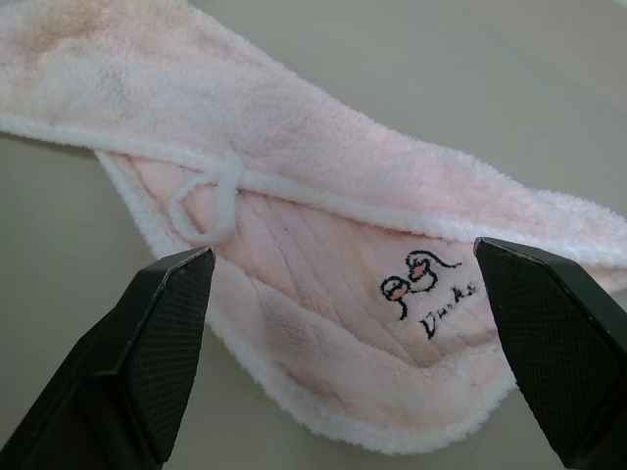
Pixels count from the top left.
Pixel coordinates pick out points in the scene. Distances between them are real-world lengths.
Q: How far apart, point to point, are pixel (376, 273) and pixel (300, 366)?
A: 5.0 centimeters.
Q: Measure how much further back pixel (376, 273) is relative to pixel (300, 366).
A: 2.4 centimeters.
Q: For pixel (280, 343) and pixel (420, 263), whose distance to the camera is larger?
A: Pixel (420, 263).
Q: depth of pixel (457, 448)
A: 12.8 centimeters.
